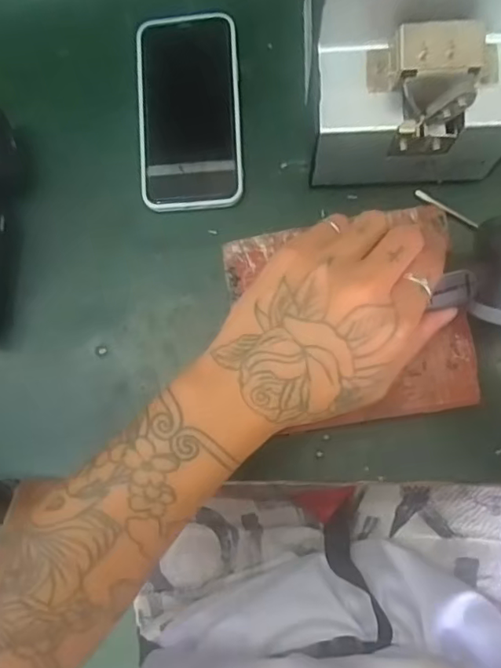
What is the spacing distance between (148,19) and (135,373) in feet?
0.891

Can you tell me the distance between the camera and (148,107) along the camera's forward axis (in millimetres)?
414

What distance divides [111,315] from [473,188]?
279 mm

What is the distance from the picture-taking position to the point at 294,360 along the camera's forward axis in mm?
275

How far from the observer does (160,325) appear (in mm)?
398

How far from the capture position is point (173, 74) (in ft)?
1.369

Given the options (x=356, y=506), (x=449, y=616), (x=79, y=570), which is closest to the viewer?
(x=79, y=570)

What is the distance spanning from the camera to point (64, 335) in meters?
0.416

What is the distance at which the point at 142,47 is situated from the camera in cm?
42.2

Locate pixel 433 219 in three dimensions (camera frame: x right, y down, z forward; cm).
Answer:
(11.7, -7.3, 35.9)

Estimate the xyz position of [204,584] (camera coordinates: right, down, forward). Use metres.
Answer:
(-0.044, 0.239, 0.505)

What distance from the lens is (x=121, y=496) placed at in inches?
10.75

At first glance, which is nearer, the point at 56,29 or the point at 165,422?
the point at 165,422

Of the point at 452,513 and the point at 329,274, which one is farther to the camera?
the point at 452,513

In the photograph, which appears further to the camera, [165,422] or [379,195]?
[379,195]

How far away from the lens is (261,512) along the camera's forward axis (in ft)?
1.871

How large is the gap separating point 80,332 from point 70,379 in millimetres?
37

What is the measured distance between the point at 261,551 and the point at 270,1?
480 mm

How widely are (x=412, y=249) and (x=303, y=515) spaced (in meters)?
0.383

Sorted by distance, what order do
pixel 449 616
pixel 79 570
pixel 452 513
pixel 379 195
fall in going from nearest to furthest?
pixel 79 570 < pixel 379 195 < pixel 449 616 < pixel 452 513

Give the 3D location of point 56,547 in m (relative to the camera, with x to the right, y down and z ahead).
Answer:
(-0.099, 0.109, 0.269)

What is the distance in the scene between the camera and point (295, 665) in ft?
1.026

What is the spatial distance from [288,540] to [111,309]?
1.028ft
